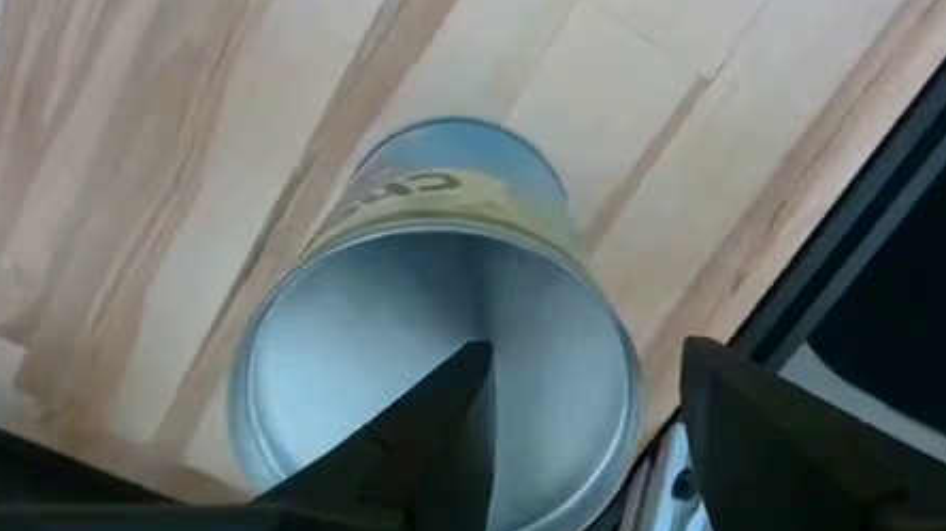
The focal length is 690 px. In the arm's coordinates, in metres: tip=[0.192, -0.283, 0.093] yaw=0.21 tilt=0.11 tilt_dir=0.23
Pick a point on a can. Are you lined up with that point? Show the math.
Can: pixel (439, 265)
Where the gripper would land: (585, 361)
Offset right in the image: about -0.023 m
Offset up in the image: about 0.017 m
Image right, in the arm's axes = (cos(yaw), sin(yaw)) = (cos(0.21), sin(0.21)) = (0.978, 0.208)
Image up, in the arm's axes = (-sin(yaw), cos(yaw)) = (-0.208, 0.978)
Move = offset right * image right + offset up * image up = -0.023 * (0.978, 0.208) + 0.017 * (-0.208, 0.978) = (-0.026, 0.012) m
New position = tip + move = (0.192, -0.283) + (-0.026, 0.012) = (0.166, -0.271) m
Length of the move = sqrt((-0.026)^2 + 0.012^2) = 0.029 m
Lined up (within 0.02 m)? 0.029 >= 0.02, so no
